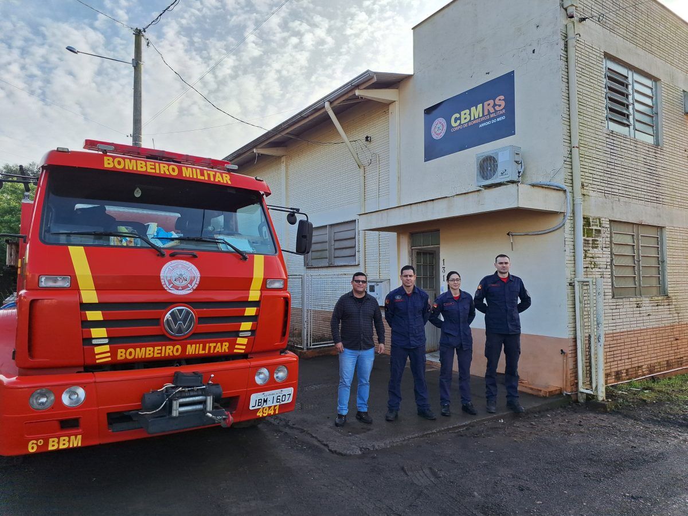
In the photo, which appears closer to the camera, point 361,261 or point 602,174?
point 602,174

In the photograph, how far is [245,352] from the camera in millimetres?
4141

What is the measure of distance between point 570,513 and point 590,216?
4.92 meters

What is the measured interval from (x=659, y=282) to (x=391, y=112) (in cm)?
622

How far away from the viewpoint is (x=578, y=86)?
7.27 meters

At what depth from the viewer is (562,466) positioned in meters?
4.48

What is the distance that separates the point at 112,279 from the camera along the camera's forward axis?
354 centimetres

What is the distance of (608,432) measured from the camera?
18.3ft

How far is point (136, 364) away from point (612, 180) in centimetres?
751

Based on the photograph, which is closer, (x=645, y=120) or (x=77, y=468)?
(x=77, y=468)

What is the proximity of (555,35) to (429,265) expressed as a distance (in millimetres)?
4753

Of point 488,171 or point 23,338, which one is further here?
point 488,171

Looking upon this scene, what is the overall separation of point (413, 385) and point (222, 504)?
4.36 meters

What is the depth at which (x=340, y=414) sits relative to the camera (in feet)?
18.0

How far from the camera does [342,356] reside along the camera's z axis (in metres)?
5.47

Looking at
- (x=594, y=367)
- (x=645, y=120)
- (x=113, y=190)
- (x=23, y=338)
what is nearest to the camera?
(x=23, y=338)

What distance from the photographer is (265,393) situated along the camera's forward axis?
414cm

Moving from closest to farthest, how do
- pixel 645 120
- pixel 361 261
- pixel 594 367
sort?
pixel 594 367, pixel 645 120, pixel 361 261

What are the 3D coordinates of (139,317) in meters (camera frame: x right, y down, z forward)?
(-1.58, 0.46, 3.60)

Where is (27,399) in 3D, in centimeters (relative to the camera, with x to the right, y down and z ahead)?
(-214, 96, 315)

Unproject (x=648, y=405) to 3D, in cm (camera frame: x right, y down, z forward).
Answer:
(441, 213, 674)

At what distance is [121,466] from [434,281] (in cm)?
697

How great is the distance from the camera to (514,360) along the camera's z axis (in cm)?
614
